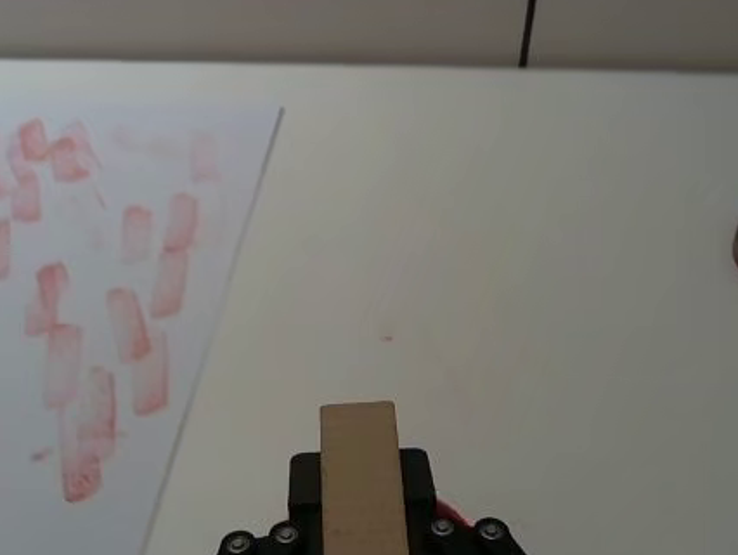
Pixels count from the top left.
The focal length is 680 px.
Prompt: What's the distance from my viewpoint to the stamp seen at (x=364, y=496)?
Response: 14.7 cm

